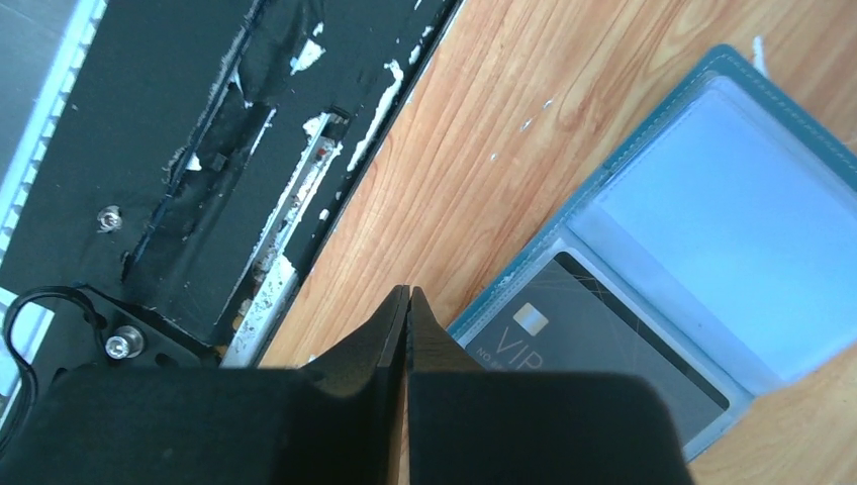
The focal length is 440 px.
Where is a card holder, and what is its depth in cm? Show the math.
Position in the image: (706, 224)
Edge pixels: (584, 182), (797, 379)
Size in the image = sqrt((797 - 584)^2 + (379 - 182)^2) = 290 px
Real size ≈ 10.3 cm
Depth = focal length * real size / size in the image = 440 * 10.3 / 290 = 15.6 cm
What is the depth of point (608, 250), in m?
0.156
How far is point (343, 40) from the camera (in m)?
0.165
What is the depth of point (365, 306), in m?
0.177
